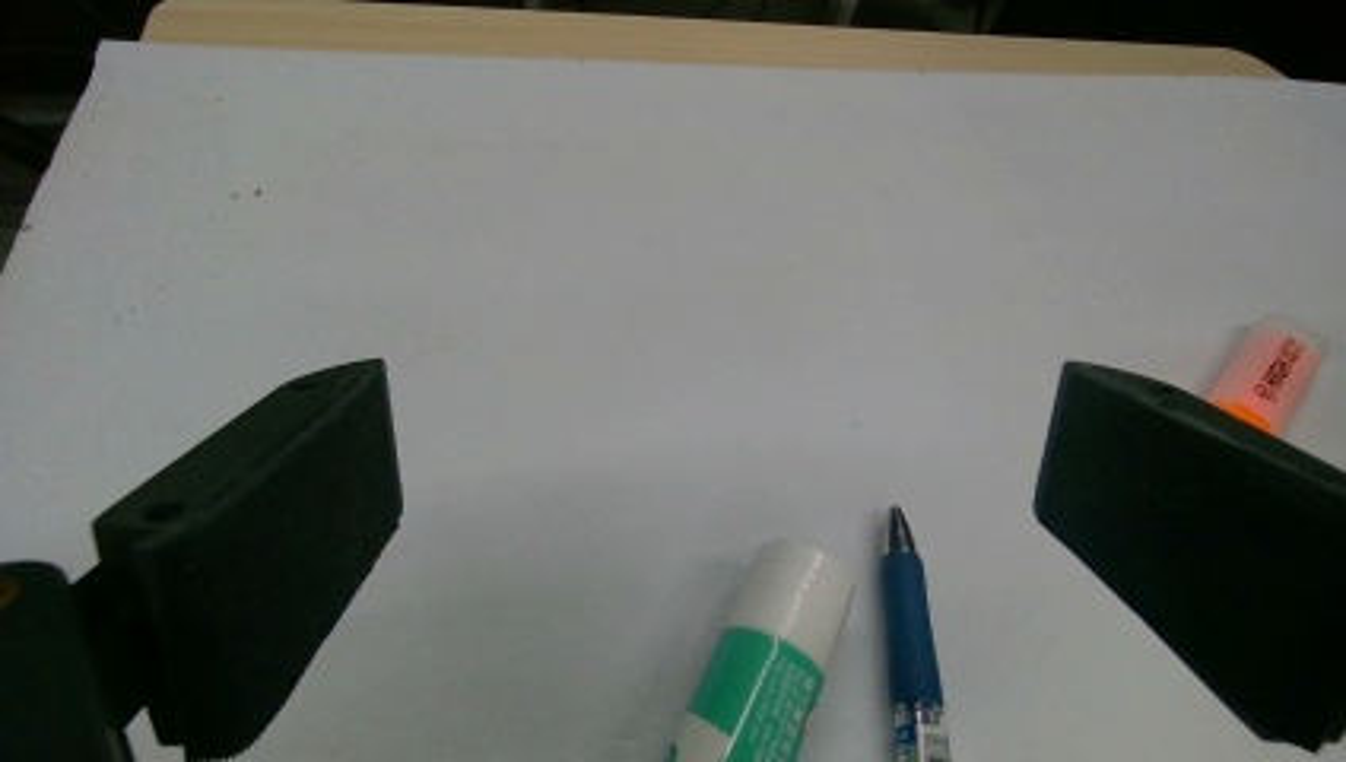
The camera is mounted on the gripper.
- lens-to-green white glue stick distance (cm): 14.3
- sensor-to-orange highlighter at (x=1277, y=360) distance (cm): 25.8
